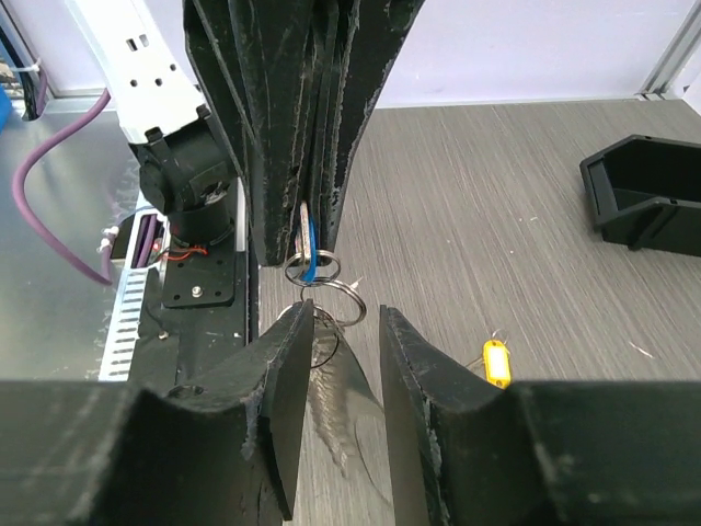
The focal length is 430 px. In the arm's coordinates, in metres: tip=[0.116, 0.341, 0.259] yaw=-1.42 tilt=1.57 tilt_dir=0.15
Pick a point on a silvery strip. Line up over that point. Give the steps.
Silvery strip: at (342, 412)
Where the gripper would land: (333, 482)
Error right in the picture ≈ 0.006 m
Error up in the picture ≈ 0.055 m
Picture right, in the arm's axes = (cos(yaw), sin(yaw)) = (cos(-1.42), sin(-1.42)) = (0.150, -0.989)
Picture up, in the arm's axes = (-sin(yaw), cos(yaw)) = (0.989, 0.150)
Move = error right × picture right + error up × picture up = 0.006 × (0.150, -0.989) + 0.055 × (0.989, 0.150) = (0.055, 0.002) m
Goal = tip + move = (0.116, 0.341) + (0.055, 0.002) = (0.171, 0.343) m
Length of the move = √(0.055² + 0.002²) = 0.055 m
Lined up before moving (within 0.02 m)? 0.055 ≥ 0.02, so no
